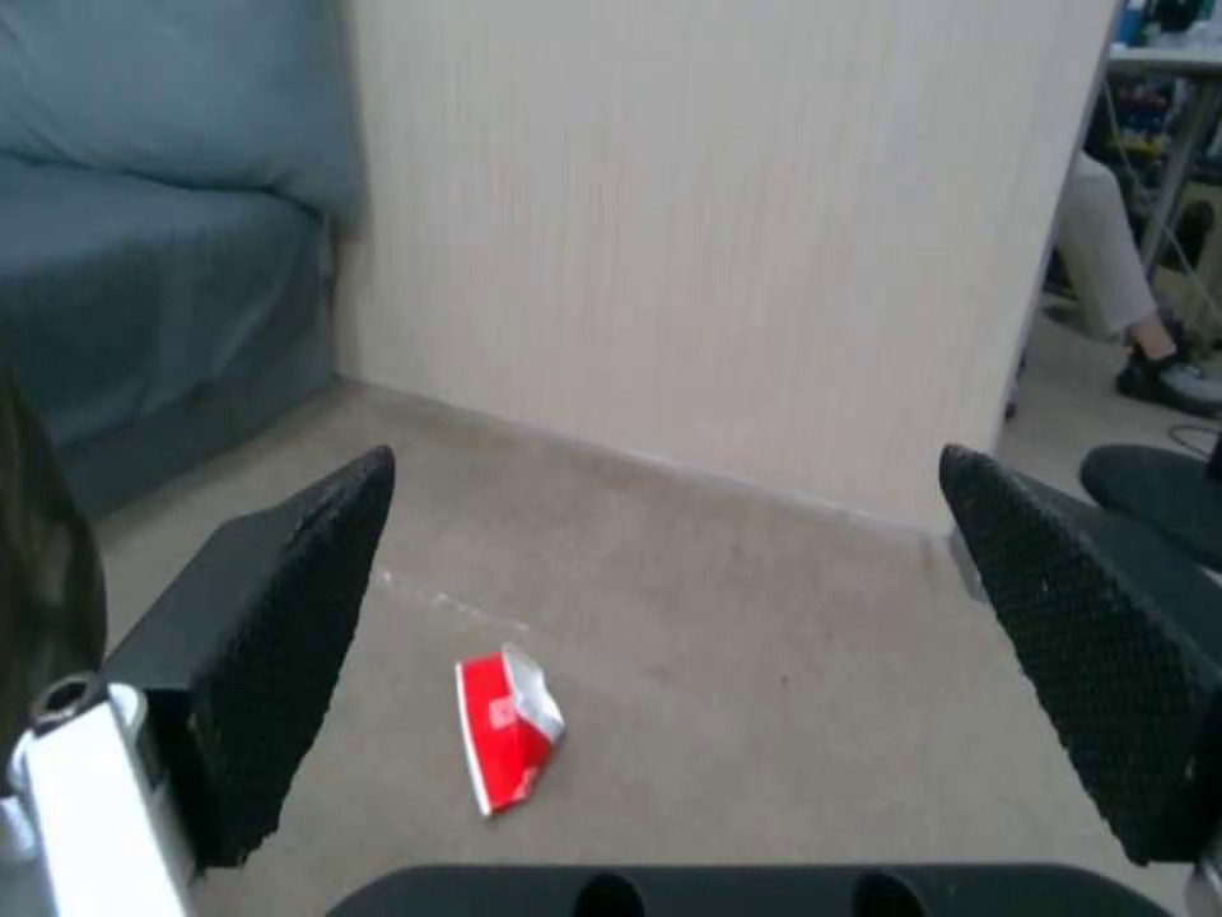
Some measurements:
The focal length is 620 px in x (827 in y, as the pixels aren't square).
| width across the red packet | 10.3 cm |
